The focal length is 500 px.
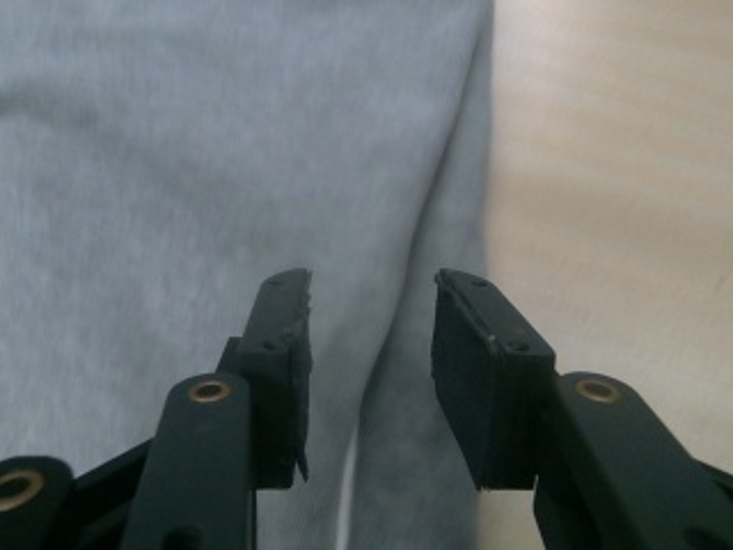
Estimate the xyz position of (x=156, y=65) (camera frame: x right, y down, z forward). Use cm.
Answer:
(-8.0, -8.0, 18.3)

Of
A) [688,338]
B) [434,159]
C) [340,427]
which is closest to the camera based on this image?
[340,427]

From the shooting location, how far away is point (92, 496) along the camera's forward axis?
59 millimetres

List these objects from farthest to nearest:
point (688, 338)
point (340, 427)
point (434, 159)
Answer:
point (434, 159) > point (688, 338) > point (340, 427)

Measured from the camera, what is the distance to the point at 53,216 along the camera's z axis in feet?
0.517

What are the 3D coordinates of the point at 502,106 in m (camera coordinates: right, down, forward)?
(0.044, -0.055, 0.165)

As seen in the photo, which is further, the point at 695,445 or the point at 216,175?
the point at 216,175

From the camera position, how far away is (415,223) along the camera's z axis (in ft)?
0.469

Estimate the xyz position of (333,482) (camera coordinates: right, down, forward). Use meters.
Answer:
(-0.007, 0.043, 0.104)

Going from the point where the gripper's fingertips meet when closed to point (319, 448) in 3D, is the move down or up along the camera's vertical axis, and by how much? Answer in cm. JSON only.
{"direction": "down", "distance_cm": 3.1}

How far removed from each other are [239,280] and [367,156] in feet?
0.186

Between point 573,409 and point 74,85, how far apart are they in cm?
19.7

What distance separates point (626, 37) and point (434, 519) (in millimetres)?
165

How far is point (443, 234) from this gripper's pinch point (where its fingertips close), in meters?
0.039

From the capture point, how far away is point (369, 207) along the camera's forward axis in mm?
146

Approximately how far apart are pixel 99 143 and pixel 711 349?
19.5 cm

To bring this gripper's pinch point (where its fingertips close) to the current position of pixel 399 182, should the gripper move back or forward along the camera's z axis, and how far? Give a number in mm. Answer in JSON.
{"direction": "forward", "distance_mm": 41}

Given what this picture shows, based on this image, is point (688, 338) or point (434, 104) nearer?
point (688, 338)

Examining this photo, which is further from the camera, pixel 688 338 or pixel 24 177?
pixel 24 177

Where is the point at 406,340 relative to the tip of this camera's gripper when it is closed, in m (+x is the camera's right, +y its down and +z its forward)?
(0.010, 0.010, 0.011)

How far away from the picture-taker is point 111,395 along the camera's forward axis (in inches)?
4.80

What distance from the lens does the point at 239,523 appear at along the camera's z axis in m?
0.048

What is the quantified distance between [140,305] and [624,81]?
16.5cm

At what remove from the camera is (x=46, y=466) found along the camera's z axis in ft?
0.187

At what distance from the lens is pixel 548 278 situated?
0.138 m

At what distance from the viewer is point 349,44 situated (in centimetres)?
18.0

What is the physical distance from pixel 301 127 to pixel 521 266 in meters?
0.085
